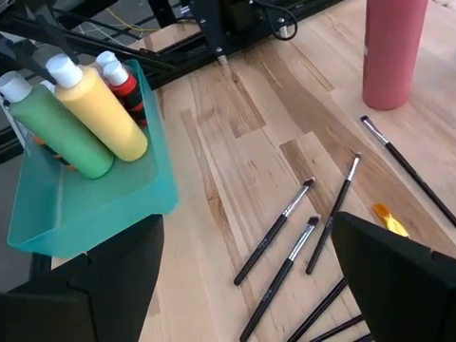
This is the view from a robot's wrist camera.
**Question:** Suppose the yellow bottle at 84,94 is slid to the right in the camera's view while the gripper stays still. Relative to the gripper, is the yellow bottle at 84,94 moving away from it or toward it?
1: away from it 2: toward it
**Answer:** 2: toward it

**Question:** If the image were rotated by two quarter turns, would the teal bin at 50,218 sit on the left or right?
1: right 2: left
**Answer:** 1: right

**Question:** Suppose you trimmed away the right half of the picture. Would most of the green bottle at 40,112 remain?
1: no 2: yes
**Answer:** 2: yes

